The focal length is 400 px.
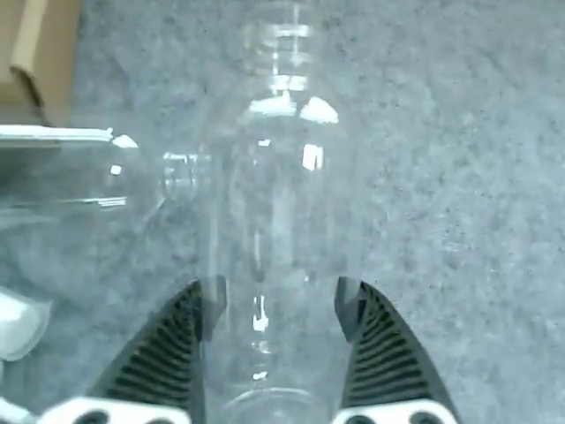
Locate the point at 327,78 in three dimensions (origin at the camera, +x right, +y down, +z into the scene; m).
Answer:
(0.018, -0.067, 0.200)

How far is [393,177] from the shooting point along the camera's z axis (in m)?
0.184

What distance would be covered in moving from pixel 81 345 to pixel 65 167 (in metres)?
0.067

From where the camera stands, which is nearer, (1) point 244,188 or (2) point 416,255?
(1) point 244,188

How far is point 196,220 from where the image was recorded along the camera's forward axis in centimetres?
15.4

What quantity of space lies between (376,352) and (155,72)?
0.149 m

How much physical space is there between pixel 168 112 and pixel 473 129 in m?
0.152

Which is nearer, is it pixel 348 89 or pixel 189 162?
pixel 189 162

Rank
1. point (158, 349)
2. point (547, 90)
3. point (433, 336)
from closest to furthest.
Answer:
point (158, 349)
point (433, 336)
point (547, 90)

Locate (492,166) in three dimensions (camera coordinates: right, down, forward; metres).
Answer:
(0.100, -0.023, 0.200)

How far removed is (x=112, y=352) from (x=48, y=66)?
96 mm

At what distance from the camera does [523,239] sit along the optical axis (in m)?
0.185

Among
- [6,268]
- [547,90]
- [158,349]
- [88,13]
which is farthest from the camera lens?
[547,90]

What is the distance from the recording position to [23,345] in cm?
11.8

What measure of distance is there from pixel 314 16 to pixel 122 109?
0.117 metres

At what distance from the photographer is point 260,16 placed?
209 mm

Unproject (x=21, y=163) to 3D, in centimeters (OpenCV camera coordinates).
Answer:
(-10.1, -1.8, 14.8)

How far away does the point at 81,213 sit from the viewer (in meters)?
0.146

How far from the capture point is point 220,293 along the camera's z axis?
0.132 m

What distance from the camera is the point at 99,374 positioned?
12.7cm

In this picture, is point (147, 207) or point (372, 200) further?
point (372, 200)

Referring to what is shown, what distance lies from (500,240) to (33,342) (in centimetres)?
18.7

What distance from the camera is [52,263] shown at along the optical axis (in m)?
0.137
